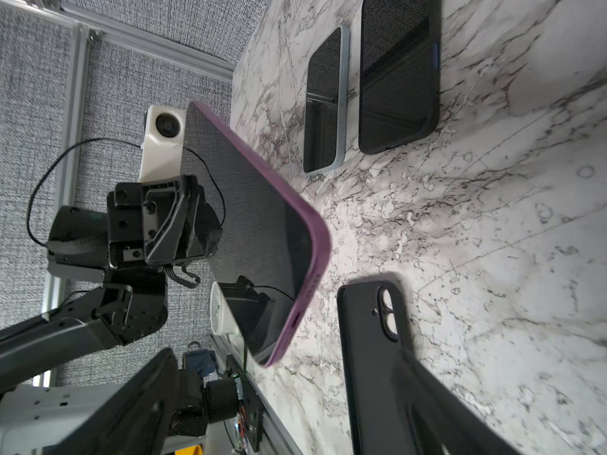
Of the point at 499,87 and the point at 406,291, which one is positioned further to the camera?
the point at 406,291

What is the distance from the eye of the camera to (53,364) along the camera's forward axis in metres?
0.278

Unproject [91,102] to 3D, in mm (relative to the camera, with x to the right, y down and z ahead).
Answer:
(-561, -310, 620)

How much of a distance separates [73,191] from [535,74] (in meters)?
0.836

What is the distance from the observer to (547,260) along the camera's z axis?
5.43 inches

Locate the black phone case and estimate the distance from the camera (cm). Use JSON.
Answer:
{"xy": [368, 346], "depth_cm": 23.3}

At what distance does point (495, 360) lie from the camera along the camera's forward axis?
0.508ft

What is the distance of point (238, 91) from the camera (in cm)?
67.7

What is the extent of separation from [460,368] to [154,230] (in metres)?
0.240

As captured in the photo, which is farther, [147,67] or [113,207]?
[147,67]

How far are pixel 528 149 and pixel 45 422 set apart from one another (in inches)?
21.58

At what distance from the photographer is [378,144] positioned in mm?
224

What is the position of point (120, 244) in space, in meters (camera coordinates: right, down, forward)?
(-0.161, 0.014, 0.212)

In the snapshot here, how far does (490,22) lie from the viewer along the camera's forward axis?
16.4cm

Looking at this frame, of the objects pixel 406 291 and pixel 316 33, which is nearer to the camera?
pixel 406 291

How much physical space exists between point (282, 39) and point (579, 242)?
18.71 inches

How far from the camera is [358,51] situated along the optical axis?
26.8cm

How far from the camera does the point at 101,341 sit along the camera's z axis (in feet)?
0.957
